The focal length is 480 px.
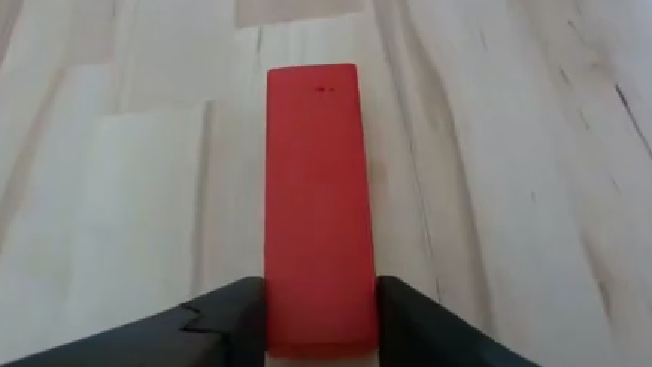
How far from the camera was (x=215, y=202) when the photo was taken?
0.131 meters

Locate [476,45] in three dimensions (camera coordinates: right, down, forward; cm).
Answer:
(4.4, -4.1, 15.2)

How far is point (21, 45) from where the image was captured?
0.554 feet

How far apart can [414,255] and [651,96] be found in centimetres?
7.8

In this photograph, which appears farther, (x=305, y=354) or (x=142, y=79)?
(x=142, y=79)

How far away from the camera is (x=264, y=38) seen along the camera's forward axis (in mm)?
160

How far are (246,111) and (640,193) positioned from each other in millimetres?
105

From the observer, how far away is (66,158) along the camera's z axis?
0.465 feet

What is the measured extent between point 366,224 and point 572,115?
6.7cm

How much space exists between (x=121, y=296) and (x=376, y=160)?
77mm

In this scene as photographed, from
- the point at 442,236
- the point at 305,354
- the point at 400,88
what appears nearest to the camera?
the point at 305,354

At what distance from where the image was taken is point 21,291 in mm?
121

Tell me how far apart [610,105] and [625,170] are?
2.0cm

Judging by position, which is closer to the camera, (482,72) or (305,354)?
(305,354)

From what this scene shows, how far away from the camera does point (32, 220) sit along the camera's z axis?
0.433 feet

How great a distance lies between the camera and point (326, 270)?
0.347 feet

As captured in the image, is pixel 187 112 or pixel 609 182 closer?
pixel 609 182

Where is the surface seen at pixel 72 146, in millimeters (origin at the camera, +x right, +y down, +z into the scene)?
(-79, -12, 144)

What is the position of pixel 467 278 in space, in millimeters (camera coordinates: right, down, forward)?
(33, 22, 117)

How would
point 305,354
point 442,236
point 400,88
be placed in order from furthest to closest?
1. point 400,88
2. point 442,236
3. point 305,354

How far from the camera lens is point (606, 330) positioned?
0.359ft

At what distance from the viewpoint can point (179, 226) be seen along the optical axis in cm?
12.8

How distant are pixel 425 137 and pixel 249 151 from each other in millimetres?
49
